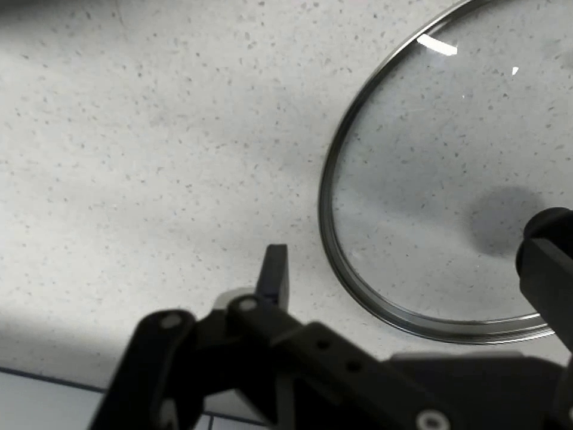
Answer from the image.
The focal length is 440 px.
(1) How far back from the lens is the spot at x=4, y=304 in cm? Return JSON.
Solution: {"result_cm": 35.6}
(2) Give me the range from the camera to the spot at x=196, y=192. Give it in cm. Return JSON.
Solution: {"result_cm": 29.3}
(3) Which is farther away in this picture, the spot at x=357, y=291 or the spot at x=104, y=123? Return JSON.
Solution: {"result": "spot at x=357, y=291"}
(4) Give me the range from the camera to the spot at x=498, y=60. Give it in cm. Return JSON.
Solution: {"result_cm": 23.6}
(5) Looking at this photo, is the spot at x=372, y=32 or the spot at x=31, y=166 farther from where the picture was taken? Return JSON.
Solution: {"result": "spot at x=31, y=166"}
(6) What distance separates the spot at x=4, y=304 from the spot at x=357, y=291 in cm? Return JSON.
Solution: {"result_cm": 27.1}
